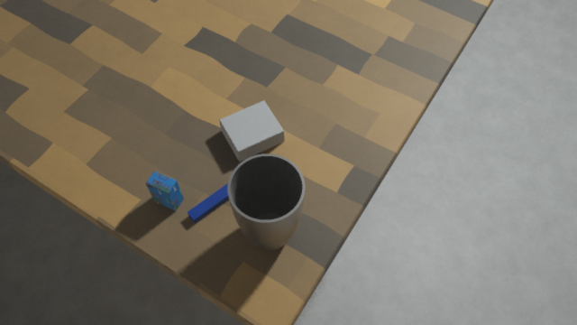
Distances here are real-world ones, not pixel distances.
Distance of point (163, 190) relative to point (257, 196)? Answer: 11.5 cm
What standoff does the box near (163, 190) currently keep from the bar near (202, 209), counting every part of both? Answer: 1.8 cm
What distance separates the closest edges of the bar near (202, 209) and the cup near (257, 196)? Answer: 4.0 cm
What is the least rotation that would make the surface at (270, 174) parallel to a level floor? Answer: 86°
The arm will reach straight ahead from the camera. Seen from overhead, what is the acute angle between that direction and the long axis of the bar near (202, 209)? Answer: 50°
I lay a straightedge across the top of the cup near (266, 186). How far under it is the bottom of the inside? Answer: 11.8 cm
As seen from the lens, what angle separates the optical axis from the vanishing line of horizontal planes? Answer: 60°
